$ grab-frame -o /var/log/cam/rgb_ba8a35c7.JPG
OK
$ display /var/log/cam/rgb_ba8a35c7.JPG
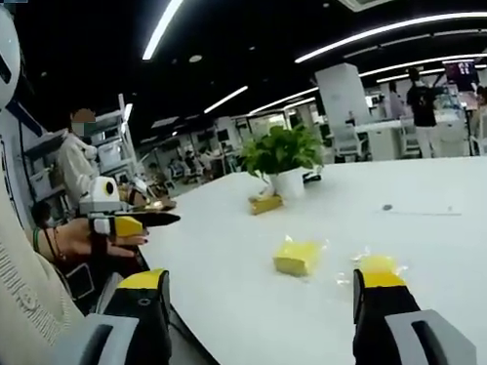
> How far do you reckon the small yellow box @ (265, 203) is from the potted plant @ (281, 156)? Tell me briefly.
Looks like 8.0 inches.
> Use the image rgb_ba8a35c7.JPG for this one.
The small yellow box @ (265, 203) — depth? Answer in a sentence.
That's 32.9 inches.
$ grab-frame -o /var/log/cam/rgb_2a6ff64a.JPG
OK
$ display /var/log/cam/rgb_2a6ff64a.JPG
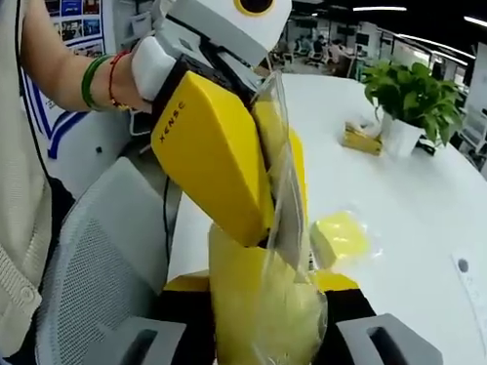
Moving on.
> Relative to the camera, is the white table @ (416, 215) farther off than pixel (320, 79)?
no
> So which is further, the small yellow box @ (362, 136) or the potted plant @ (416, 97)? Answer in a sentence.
The small yellow box sits farther back.
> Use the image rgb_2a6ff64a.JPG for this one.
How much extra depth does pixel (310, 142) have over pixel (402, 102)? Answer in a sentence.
That's about 7.7 inches.
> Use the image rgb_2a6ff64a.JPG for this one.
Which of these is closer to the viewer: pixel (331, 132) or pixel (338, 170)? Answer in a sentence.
The closer one is pixel (338, 170).
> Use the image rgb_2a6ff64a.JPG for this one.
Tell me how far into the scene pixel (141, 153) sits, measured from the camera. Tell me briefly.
Depth: 79.0 inches.
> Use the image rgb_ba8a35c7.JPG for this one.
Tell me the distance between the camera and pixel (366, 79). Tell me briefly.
Estimated at 197.4 inches.
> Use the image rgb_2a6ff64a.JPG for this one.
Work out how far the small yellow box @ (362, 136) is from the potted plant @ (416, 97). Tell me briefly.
8.5 inches or so.
